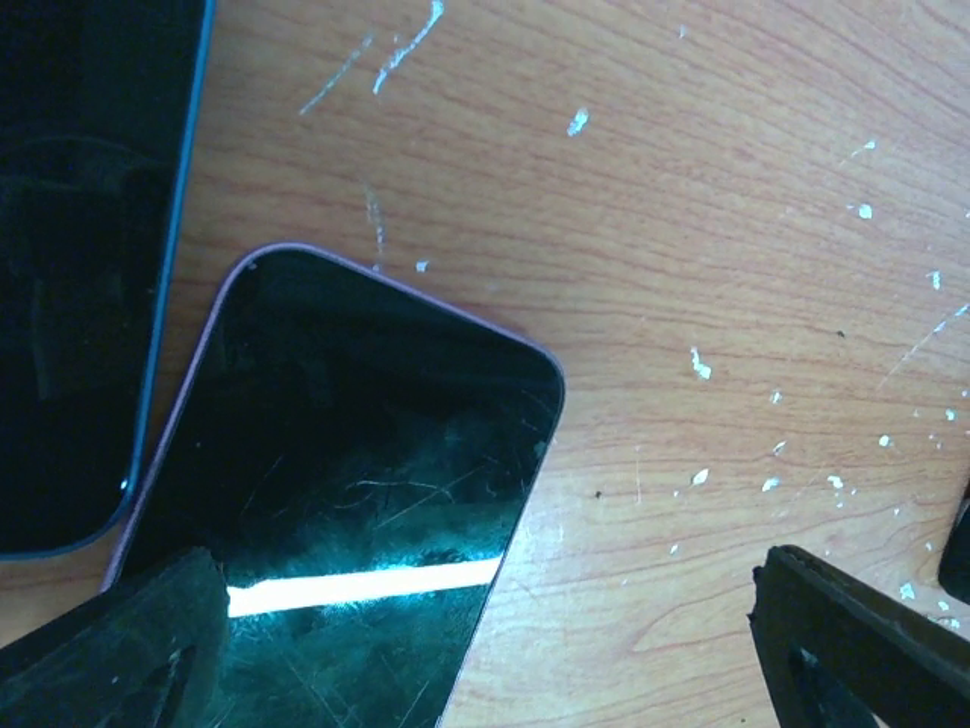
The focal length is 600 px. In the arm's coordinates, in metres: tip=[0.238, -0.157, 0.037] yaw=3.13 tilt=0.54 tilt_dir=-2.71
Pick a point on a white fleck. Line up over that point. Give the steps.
White fleck: at (399, 56)
Spot straight below the gripper: (429, 521)
Offset right in the image ≈ -0.001 m
Offset up in the image ≈ 0.085 m
Image right, in the arm's axes = (cos(yaw), sin(yaw)) = (cos(3.13), sin(3.13)) = (-1.000, 0.012)
Image up, in the arm's axes = (-sin(yaw), cos(yaw)) = (-0.012, -1.000)
Move = offset right × image right + offset up × image up = -0.001 × (-1.000, 0.012) + 0.085 × (-0.012, -1.000) = (0.000, -0.085) m
New position = tip + move = (0.238, -0.157) + (0.000, -0.085) = (0.238, -0.242) m
Length of the move = √(0.000² + (-0.085)²) = 0.085 m
Lined up before moving (within 0.02 m)? 0.085 ≥ 0.02, so no
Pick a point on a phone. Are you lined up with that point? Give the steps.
Phone: at (358, 433)
Spot straight below the gripper: (429, 521)
Offset right in the image ≈ -0.013 m
Offset up in the image ≈ 0.020 m
Image right, in the arm's axes = (cos(yaw), sin(yaw)) = (cos(3.13), sin(3.13)) = (-1.000, 0.012)
Image up, in the arm's axes = (-sin(yaw), cos(yaw)) = (-0.012, -1.000)
Move = offset right × image right + offset up × image up = -0.013 × (-1.000, 0.012) + 0.020 × (-0.012, -1.000) = (0.013, -0.020) m
New position = tip + move = (0.238, -0.157) + (0.013, -0.020) = (0.251, -0.177) m
Length of the move = √(0.013² + (-0.020)²) = 0.024 m
Lined up (within 0.02 m)? 0.024 ≥ 0.02, so no
